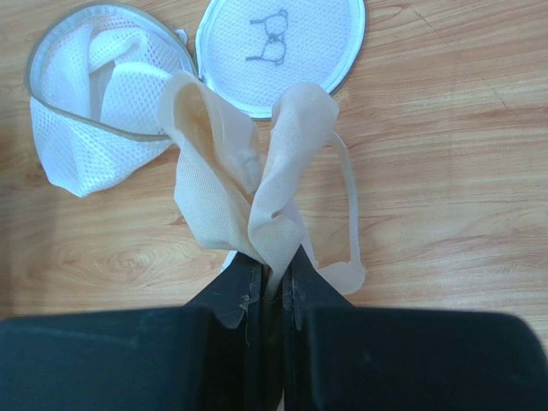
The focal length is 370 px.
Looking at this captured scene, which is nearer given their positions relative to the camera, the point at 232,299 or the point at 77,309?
the point at 232,299

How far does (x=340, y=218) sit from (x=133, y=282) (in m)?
0.206

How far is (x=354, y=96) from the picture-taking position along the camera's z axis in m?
0.310

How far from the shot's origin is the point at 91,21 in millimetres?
360

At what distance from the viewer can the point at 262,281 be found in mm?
100

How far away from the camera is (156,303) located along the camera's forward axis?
1.119 feet

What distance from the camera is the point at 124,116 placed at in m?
0.314

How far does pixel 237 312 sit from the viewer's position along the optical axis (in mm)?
75

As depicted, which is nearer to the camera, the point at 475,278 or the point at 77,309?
the point at 475,278

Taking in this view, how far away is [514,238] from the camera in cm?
26.0

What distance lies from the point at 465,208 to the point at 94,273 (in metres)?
0.342

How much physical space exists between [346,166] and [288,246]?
8.16 inches

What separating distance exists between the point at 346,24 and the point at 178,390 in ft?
1.114

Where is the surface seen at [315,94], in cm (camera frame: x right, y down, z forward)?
(1.5, -4.0, 13.2)

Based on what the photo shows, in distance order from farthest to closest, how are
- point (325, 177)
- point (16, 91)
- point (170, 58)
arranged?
point (16, 91)
point (170, 58)
point (325, 177)

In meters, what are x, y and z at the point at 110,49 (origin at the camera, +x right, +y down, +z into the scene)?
(-0.156, -0.149, 0.350)

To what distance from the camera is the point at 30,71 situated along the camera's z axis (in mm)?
334
